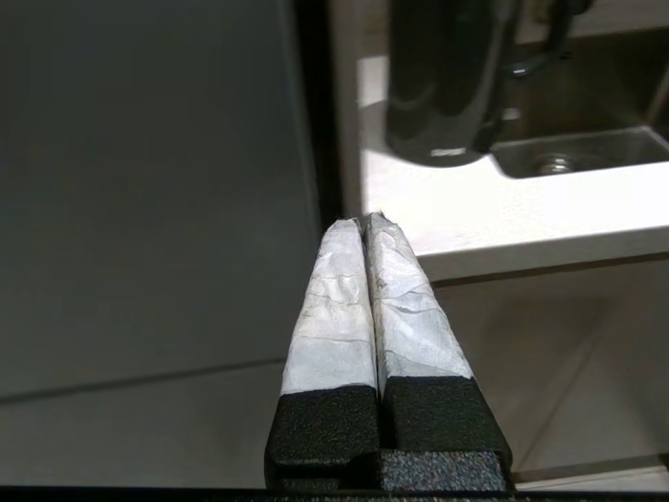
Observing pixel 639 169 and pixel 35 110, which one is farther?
pixel 639 169

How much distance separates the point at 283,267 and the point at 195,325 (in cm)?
9.9

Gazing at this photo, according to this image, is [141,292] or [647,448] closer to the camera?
[141,292]

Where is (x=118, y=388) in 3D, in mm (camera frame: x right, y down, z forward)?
(-210, 133, 429)

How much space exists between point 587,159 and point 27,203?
0.949m

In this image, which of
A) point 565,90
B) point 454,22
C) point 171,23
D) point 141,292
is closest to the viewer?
point 171,23

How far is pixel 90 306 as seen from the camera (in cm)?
34.3

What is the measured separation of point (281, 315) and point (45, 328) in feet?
0.621

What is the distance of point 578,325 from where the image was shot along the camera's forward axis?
0.596 m

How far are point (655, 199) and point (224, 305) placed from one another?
17.99 inches

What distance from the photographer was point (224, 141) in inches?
10.30

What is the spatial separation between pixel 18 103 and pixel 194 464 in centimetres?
49.4

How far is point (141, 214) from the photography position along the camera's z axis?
28.9 cm

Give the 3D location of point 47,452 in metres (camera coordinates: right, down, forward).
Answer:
(-0.331, 0.232, 0.504)

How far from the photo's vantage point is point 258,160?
0.273m

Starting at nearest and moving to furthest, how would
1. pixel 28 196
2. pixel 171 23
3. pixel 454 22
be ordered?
pixel 171 23, pixel 28 196, pixel 454 22

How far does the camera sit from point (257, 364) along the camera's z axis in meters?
0.431

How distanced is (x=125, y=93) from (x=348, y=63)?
158 mm

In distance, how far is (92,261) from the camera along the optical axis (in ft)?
1.020

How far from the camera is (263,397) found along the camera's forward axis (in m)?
0.474

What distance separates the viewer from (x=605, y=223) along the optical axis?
18.41 inches

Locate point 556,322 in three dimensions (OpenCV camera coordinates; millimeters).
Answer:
(284, 92, 585)

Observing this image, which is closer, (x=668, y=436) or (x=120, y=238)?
(x=120, y=238)
